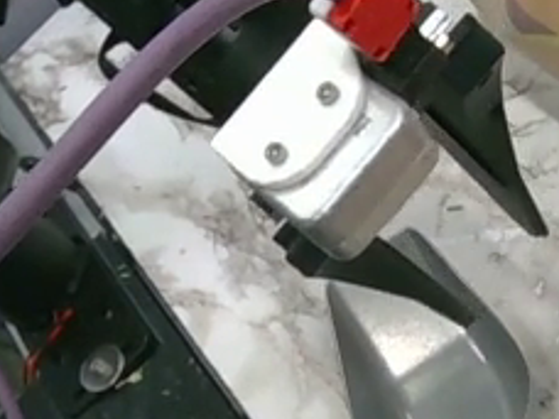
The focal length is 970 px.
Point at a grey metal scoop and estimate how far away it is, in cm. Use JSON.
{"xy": [425, 376], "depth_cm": 45.4}
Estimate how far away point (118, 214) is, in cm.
61.8
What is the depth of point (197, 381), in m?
0.532
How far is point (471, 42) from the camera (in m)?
0.292
